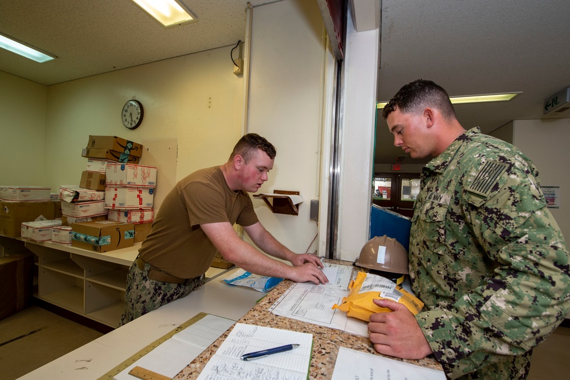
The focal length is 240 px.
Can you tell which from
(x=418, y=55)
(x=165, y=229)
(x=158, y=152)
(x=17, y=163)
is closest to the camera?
(x=165, y=229)

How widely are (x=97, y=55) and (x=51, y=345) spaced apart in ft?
9.90

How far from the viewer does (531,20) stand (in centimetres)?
159

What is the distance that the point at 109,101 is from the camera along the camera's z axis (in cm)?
311

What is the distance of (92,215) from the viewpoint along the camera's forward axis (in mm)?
2521

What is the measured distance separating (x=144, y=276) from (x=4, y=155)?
144 inches

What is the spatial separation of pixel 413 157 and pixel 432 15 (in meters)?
1.20

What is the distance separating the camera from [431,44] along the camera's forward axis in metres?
1.93

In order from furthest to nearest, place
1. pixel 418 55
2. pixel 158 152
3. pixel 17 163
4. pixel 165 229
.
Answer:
pixel 17 163
pixel 158 152
pixel 418 55
pixel 165 229

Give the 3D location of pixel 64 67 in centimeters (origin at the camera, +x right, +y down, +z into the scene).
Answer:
(-280, -156, 307)

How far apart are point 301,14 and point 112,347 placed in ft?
7.23

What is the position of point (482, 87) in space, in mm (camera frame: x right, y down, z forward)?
(2137, -1107, 2615)

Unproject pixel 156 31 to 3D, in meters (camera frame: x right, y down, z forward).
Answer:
(-1.19, -1.47, 2.24)

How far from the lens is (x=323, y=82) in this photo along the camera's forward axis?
1.56 m

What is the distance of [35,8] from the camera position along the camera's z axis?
2.06 metres

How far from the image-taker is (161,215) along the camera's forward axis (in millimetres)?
1360

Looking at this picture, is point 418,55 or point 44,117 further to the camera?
point 44,117

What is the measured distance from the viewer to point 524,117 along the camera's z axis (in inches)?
135

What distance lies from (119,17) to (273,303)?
2665mm

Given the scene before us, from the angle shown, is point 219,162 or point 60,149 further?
point 60,149

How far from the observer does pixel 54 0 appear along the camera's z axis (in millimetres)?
1948

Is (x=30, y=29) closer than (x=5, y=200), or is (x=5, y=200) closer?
(x=30, y=29)

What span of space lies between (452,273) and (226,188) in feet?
3.74
